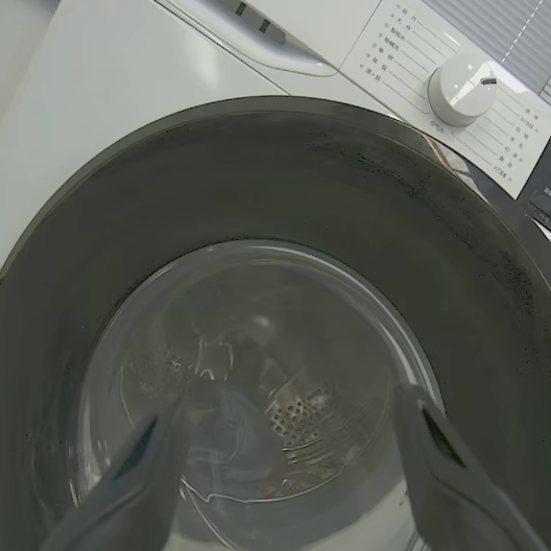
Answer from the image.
> camera frame is x right, y down, z forward. where is the round knob, in centimeters?
(13.1, -18.9, 41.5)
